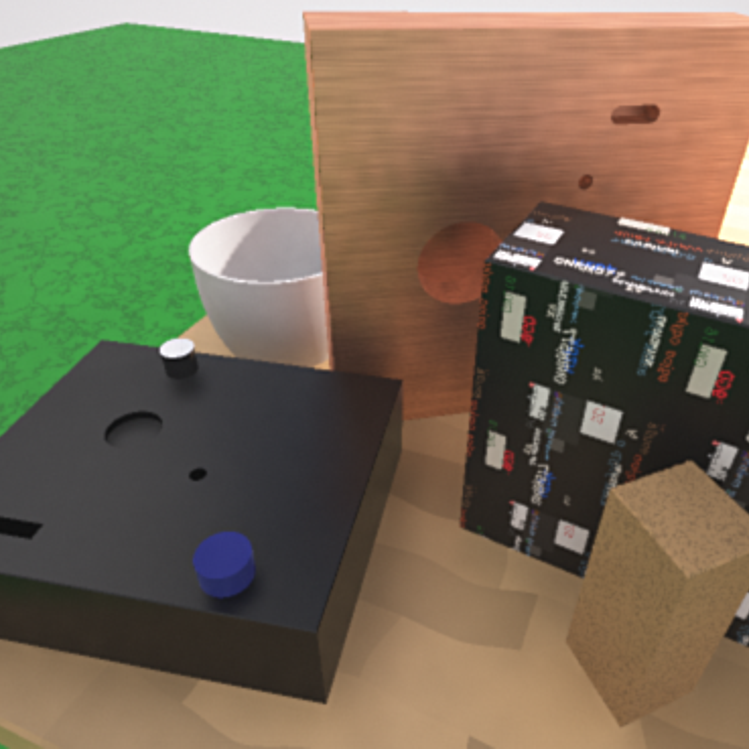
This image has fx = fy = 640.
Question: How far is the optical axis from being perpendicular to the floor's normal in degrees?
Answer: 38

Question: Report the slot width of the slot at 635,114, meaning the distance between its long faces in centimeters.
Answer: 0.9

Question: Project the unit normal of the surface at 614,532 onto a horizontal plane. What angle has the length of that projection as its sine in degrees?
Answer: 90

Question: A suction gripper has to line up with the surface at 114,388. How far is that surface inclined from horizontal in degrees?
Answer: 0

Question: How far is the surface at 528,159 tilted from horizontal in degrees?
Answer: 90

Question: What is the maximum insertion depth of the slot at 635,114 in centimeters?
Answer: 1.4

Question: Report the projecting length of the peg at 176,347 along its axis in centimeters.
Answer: 1.4

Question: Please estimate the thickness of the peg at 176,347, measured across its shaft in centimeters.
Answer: 1.7

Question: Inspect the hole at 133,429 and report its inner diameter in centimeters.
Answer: 2.6

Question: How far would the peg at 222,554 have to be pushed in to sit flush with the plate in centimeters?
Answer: 1.1

